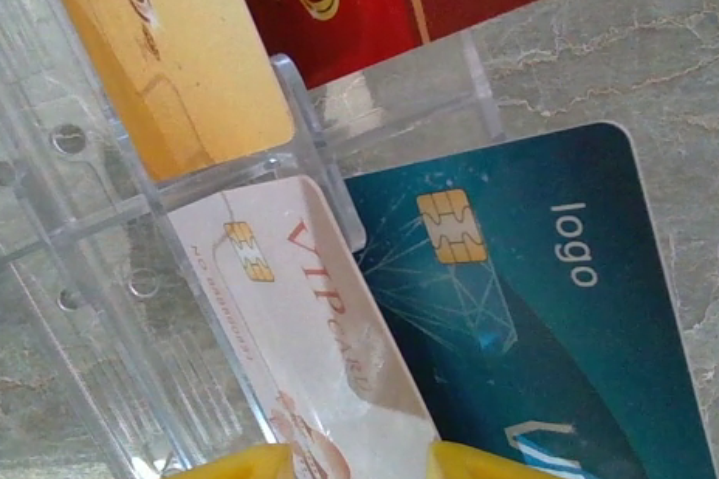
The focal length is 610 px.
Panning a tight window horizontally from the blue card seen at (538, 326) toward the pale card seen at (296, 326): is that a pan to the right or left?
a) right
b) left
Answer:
b)
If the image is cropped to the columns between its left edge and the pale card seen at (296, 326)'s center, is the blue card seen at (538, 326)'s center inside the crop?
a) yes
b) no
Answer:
b)
